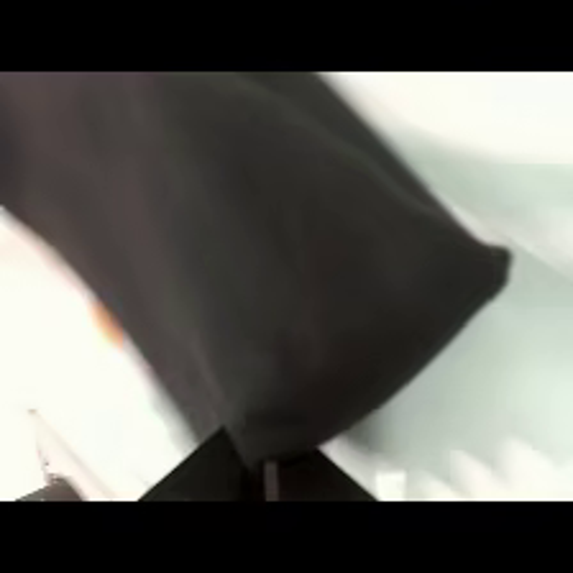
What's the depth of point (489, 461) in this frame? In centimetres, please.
Somewhere near 19.0 centimetres.

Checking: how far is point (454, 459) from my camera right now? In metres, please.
0.203 metres from the camera.

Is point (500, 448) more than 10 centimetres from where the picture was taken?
Yes

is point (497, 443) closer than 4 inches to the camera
No

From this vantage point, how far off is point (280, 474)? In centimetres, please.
14.6 centimetres, roughly.

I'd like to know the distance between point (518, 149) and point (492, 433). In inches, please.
Roughly 3.5 inches.

